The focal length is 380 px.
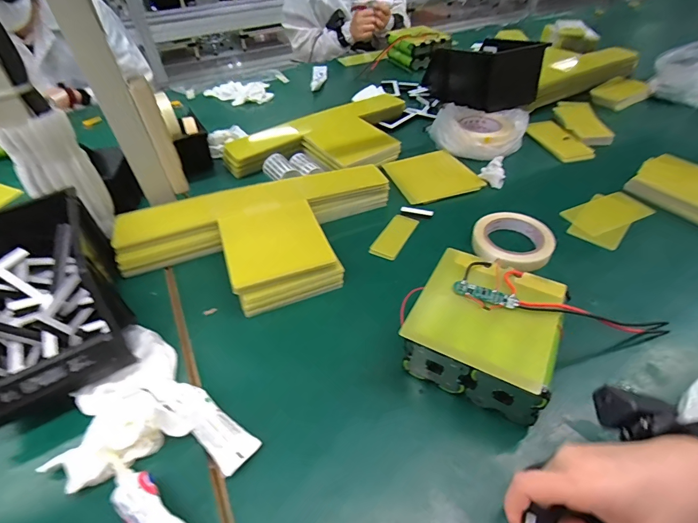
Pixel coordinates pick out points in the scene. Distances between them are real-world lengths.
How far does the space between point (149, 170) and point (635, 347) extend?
2.215ft

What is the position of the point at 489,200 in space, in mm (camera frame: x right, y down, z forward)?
(243, -105, 660)

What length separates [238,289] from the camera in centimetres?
47.4

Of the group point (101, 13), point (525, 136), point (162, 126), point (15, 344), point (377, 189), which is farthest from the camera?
point (101, 13)

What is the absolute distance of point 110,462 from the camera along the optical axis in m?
0.357

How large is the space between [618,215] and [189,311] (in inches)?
26.22

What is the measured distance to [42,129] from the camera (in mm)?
468

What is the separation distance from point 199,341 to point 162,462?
135 millimetres

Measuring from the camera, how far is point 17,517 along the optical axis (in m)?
0.355

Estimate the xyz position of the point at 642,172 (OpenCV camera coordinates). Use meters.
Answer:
(0.501, -0.151, 0.651)

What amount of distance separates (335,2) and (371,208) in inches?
33.80

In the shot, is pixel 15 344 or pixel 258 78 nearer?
pixel 15 344

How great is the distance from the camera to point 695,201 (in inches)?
23.63

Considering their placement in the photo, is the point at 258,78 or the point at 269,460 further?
the point at 258,78

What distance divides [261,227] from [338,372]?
0.230 metres

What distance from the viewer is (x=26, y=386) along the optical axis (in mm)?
378

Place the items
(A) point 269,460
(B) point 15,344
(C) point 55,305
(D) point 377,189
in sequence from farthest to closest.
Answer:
(D) point 377,189 > (C) point 55,305 > (B) point 15,344 > (A) point 269,460

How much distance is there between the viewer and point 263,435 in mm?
377

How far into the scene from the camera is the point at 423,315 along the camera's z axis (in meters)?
0.395

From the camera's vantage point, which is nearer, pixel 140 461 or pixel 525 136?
pixel 140 461

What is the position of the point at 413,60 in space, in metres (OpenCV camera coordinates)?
(0.176, -0.553, 1.051)

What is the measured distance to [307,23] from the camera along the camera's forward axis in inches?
48.60

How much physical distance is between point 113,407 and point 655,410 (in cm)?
49.8
